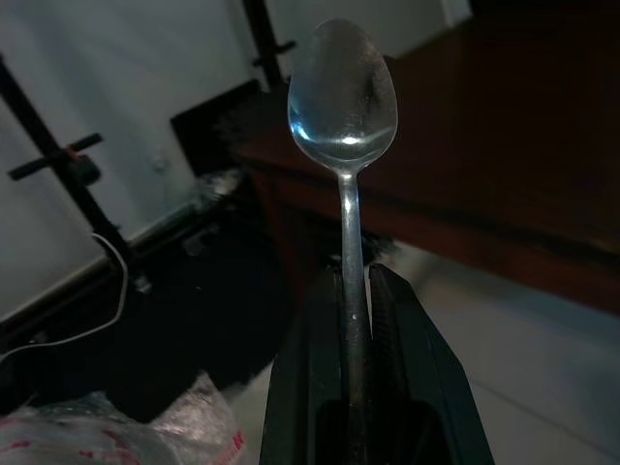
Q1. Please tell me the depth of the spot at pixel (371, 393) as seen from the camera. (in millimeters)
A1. About 80 mm

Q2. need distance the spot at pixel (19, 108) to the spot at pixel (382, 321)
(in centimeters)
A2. About 123.0 cm

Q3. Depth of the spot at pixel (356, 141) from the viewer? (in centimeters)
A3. About 13.0 cm

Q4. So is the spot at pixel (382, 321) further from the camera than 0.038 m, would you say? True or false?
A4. True

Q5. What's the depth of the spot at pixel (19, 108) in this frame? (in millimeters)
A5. About 999 mm

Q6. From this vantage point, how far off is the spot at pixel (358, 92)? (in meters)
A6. About 0.135 m

